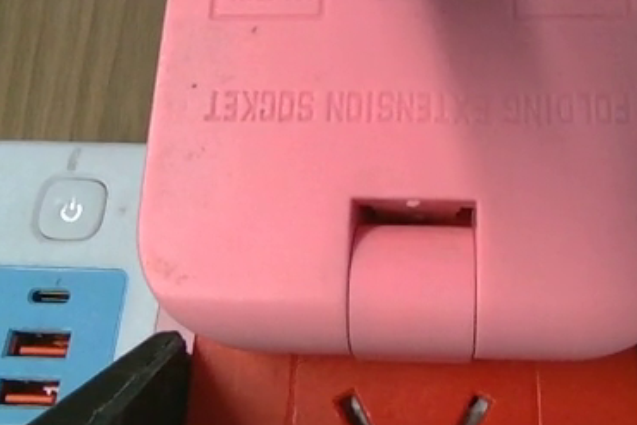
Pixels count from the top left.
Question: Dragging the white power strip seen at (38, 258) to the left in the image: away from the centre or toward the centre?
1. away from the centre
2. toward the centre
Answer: 1.

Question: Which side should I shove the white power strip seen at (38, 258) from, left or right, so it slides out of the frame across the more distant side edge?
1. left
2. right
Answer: 1.

